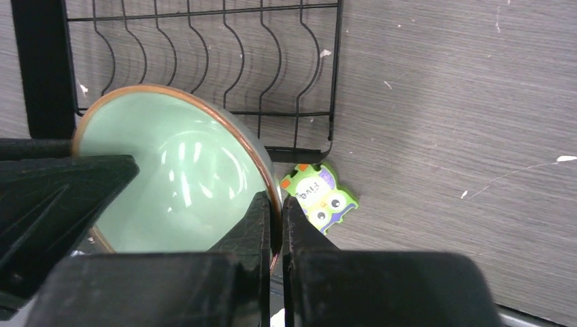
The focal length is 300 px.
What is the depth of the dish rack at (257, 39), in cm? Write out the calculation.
Physical size ≈ 29.0 cm
Edges: (22, 81), (337, 81)
Size in pixels = 337 - 22 = 315 px
Distance = focal length × physical size / size in pixels = 300 × 29.0 / 315 = 27.6 cm
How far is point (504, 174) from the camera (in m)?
0.262
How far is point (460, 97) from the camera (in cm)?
25.7
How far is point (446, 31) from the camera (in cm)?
24.9
